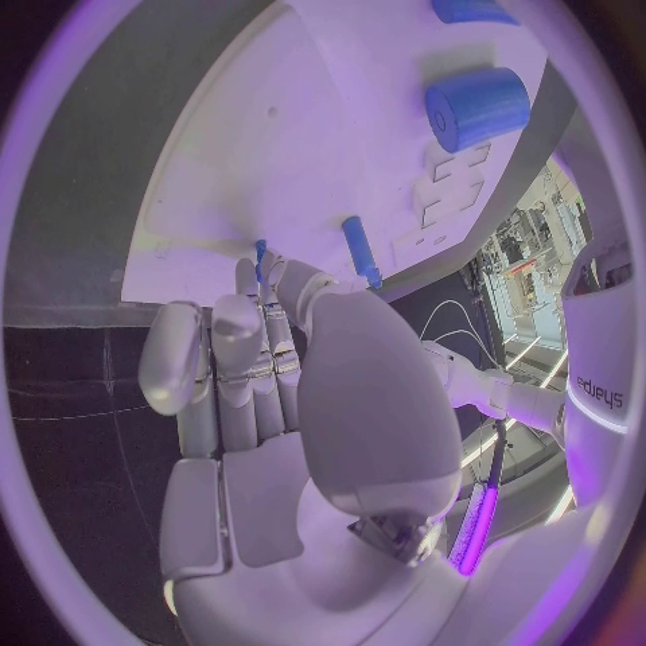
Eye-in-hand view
Which is the far one, the spot at pixel x=237, y=181 or the spot at pixel x=201, y=241? Format: JSON
=> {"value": "spot at pixel x=201, y=241"}
Can you tell me whether the spot at pixel x=403, y=253 or the spot at pixel x=232, y=220 is closer to the camera? Format: JSON
=> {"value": "spot at pixel x=232, y=220"}
Along the viewing direction, how far away is the spot at pixel x=346, y=160? In mm, please. Format: JSON
=> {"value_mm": 99}
Could you figure out which of the spot at pixel x=420, y=202 and the spot at pixel x=285, y=197 is farther away? Format: JSON
=> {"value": "spot at pixel x=420, y=202"}
